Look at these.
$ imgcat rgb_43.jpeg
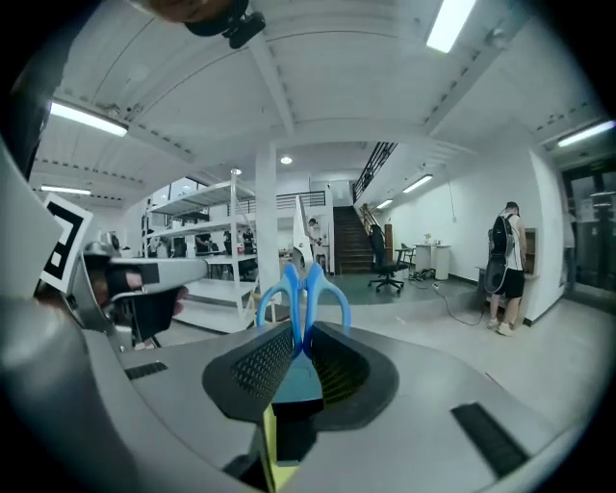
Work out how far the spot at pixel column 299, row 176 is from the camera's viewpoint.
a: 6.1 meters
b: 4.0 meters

a

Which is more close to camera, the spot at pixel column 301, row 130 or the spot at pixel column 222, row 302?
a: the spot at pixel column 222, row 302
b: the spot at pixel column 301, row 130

b

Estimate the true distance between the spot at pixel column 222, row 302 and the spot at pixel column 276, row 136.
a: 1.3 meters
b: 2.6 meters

b

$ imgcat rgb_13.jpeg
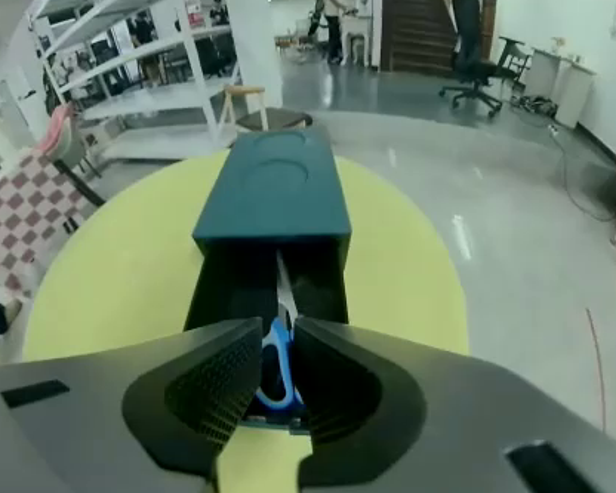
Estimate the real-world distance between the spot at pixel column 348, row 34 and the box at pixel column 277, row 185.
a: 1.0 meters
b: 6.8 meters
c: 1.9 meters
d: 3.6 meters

d

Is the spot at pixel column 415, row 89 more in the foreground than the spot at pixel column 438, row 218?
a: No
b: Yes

a

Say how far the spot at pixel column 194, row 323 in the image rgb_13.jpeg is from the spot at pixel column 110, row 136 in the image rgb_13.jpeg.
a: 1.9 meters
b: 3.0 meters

b

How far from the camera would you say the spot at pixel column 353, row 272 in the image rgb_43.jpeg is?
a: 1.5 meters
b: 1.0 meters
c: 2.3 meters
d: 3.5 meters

d

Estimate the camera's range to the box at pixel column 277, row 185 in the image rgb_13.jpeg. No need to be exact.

0.2 meters.

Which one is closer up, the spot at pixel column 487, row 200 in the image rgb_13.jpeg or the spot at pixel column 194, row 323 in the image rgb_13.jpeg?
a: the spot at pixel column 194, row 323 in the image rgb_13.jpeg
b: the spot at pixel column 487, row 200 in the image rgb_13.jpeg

a

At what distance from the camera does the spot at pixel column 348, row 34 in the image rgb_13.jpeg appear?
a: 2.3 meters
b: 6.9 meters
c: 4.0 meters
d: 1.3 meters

a

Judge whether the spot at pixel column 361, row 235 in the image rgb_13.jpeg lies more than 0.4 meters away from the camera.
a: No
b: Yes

a

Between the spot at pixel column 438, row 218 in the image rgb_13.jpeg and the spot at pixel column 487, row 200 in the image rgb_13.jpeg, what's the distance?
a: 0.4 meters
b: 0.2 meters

a

